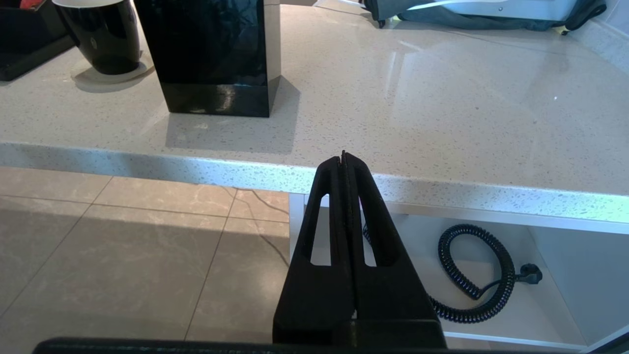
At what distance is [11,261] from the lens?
3.505ft

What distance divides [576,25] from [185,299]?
122.0cm

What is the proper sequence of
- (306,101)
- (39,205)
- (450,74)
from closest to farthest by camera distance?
(306,101), (450,74), (39,205)

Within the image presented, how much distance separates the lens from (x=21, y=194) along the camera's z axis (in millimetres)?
1262

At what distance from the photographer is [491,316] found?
0.519m

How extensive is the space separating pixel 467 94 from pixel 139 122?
1.353ft

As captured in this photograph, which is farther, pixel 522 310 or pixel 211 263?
pixel 211 263

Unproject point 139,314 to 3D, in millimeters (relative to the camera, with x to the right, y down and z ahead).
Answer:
(-549, 421, 957)

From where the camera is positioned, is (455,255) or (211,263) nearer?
(455,255)

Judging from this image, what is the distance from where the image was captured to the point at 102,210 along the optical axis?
121.5 centimetres

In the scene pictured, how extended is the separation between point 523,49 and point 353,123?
14.99 inches

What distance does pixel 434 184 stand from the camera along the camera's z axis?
0.304m

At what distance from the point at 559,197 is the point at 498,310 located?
0.987ft

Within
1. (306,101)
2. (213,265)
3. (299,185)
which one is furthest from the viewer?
(213,265)

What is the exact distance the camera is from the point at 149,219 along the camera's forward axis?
118.8 centimetres

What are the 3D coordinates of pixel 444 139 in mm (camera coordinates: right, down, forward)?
(139, -42, 348)

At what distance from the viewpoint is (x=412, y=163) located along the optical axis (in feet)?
1.044

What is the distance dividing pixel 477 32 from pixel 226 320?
0.977 m

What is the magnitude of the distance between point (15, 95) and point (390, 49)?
1.774 feet

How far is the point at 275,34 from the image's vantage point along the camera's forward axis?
364 mm

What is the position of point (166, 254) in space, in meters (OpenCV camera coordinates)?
(-0.529, 0.268, 1.091)

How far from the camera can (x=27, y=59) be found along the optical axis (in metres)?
0.453

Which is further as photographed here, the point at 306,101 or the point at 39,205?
the point at 39,205
